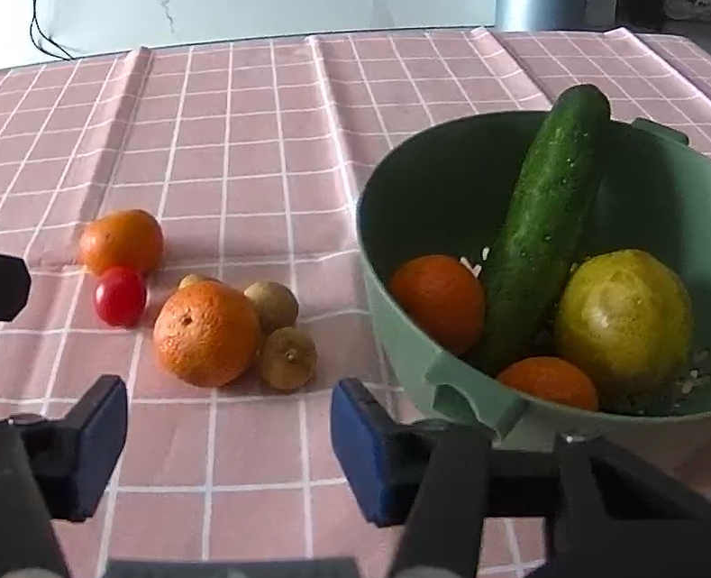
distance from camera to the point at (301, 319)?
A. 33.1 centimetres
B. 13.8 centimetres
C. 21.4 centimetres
A. 33.1 centimetres
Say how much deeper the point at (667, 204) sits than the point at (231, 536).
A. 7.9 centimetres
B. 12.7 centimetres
A. 7.9 centimetres
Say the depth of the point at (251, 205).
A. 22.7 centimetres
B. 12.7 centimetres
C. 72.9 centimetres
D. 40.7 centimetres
D. 40.7 centimetres
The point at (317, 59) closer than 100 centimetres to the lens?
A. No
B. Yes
B. Yes
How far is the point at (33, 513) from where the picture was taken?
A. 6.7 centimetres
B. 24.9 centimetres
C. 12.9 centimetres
A. 6.7 centimetres
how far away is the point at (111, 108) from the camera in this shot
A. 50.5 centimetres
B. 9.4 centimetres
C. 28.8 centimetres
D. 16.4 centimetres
A. 50.5 centimetres
